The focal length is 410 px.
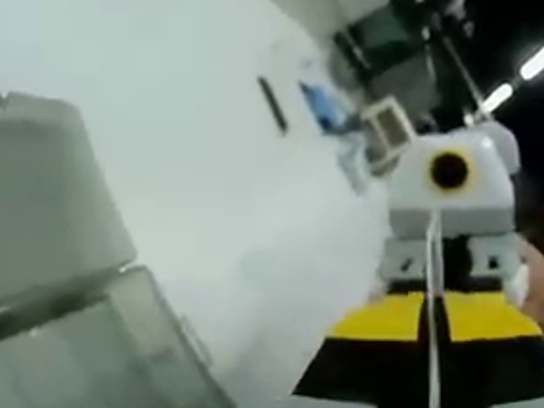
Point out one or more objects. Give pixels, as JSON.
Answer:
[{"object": "clear case", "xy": [64, 382]}]

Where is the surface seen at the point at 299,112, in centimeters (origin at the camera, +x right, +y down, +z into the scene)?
(6.2, -21.1, 93.0)

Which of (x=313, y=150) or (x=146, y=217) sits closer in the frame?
(x=146, y=217)

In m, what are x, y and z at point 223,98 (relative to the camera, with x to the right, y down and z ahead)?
(-0.077, -0.149, 0.590)

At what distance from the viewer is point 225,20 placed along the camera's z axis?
0.728m

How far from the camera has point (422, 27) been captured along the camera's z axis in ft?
6.610

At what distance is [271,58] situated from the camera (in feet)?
2.975

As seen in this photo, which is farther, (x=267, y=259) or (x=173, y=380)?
(x=267, y=259)

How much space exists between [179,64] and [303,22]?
43.49 inches

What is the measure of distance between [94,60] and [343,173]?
29.72 inches

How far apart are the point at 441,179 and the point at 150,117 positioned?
301 mm

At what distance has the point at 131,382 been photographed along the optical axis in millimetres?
246

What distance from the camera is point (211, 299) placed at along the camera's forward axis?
36.9 centimetres

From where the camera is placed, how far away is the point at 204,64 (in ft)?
1.889

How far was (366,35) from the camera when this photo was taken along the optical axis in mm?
2025

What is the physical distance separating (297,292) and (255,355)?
15.1 centimetres

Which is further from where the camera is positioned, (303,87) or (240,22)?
(303,87)

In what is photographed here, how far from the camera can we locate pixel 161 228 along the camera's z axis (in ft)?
1.168
